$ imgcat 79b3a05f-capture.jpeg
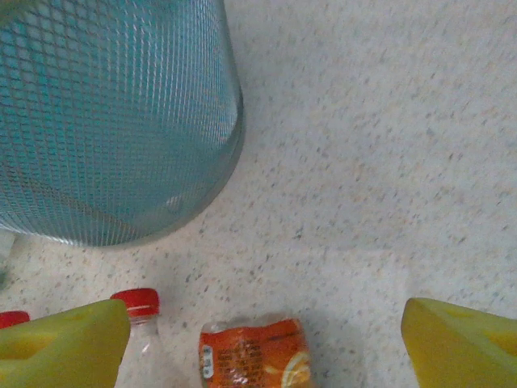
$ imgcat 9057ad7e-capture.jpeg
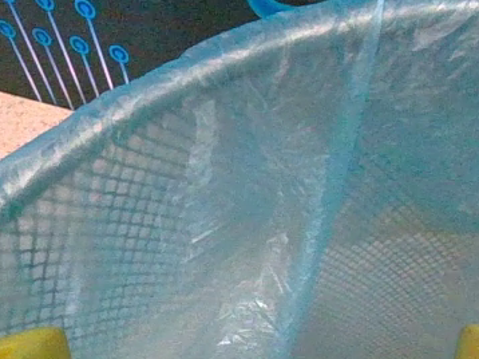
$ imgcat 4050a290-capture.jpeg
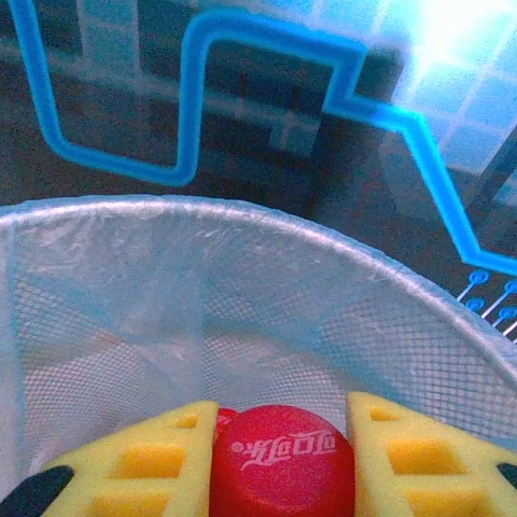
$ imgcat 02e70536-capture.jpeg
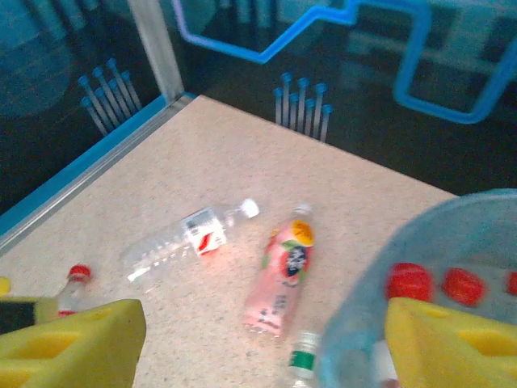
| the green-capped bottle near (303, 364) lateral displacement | Right: 51 millimeters. |
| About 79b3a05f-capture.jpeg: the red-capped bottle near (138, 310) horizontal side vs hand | Left. |
